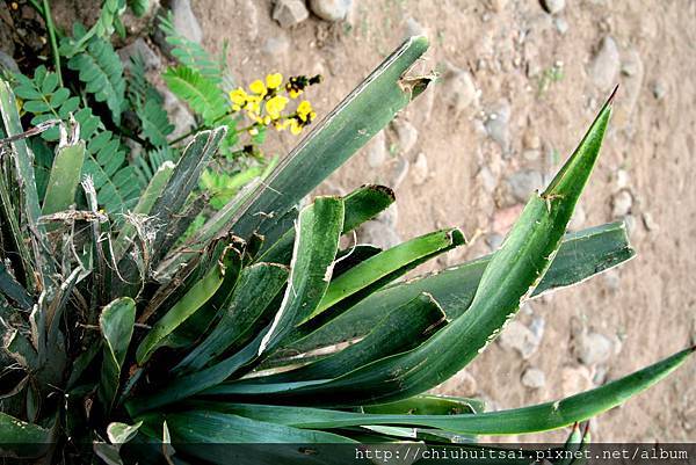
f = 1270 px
1. Work out how far the green agave leaf seen at <481, 420> is from the camera's viewpoint. Give it in m.
1.37 meters
